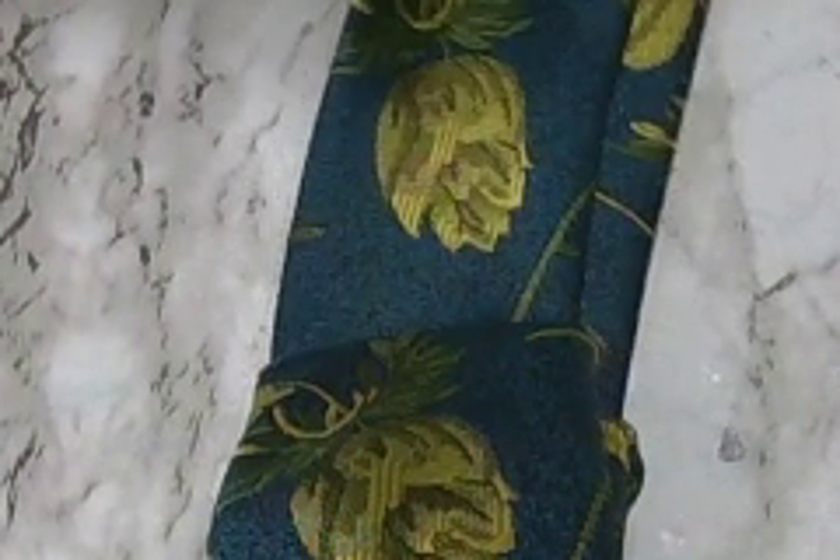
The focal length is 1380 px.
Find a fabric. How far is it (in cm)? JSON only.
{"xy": [435, 477], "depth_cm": 11.8}
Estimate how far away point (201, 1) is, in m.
0.17
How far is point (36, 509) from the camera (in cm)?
15.6
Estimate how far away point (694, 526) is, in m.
0.16
